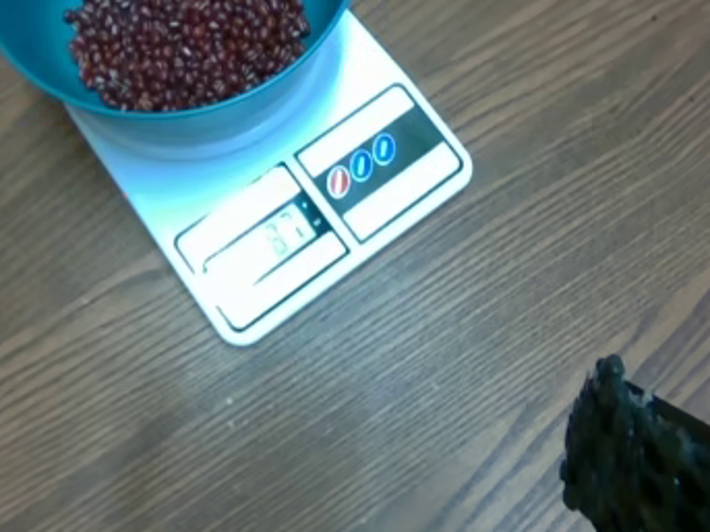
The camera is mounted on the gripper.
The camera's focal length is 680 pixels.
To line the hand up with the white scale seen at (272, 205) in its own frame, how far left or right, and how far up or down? 0.4 cm right; 9.0 cm down
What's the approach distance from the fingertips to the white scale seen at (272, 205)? 21.9 cm
